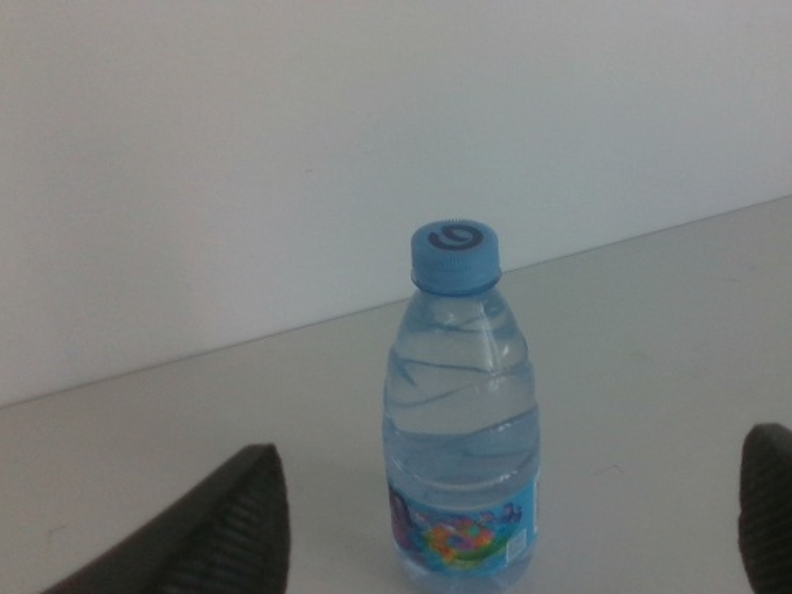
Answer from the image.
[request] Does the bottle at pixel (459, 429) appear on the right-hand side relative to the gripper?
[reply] No
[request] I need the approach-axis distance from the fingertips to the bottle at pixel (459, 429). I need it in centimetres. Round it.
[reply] Approximately 16 cm
